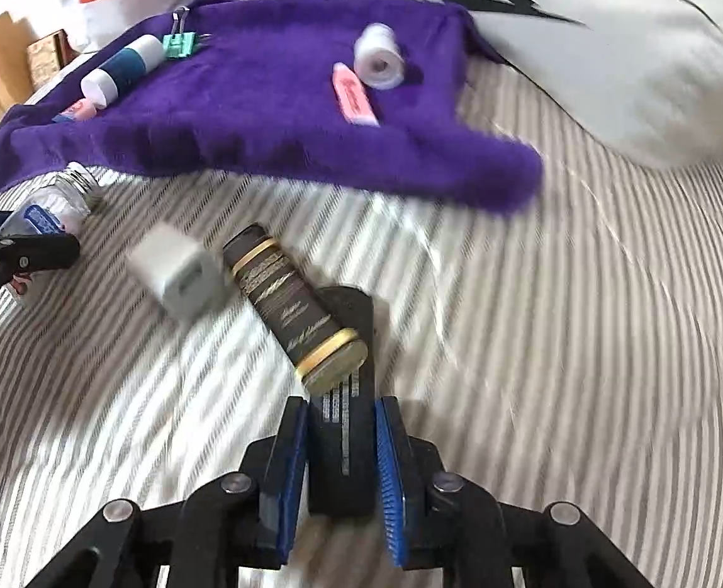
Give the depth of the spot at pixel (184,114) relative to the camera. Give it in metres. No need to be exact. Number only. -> 0.16
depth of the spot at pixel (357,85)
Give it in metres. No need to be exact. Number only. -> 0.20
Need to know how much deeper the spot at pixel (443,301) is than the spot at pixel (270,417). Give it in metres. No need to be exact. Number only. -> 0.02
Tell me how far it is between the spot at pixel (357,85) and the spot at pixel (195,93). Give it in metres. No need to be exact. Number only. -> 0.12
